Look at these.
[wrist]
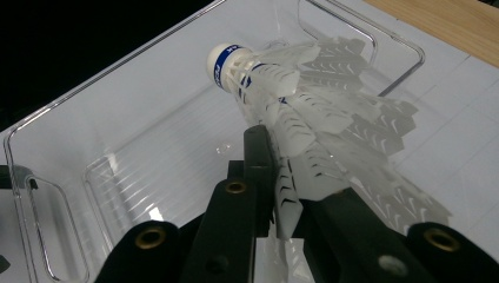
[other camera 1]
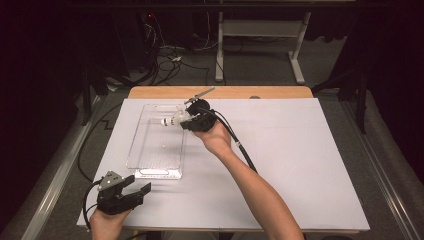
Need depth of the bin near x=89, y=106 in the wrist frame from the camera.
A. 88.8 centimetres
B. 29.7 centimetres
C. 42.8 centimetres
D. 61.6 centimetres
B
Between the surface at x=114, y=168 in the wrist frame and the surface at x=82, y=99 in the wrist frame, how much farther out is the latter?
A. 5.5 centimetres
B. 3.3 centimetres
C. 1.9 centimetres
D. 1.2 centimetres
A
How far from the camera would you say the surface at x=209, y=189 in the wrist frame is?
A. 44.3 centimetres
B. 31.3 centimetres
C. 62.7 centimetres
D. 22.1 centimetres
D
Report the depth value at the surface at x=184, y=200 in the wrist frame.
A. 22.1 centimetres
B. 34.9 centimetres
A
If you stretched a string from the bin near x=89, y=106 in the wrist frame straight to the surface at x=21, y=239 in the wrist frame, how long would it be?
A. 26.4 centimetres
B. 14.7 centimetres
B
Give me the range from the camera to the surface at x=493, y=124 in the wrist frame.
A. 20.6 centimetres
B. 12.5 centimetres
A
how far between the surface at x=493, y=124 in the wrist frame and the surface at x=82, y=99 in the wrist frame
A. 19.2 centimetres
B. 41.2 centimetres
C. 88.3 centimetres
B
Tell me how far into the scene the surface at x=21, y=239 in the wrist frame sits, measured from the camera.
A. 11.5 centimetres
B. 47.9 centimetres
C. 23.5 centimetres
C
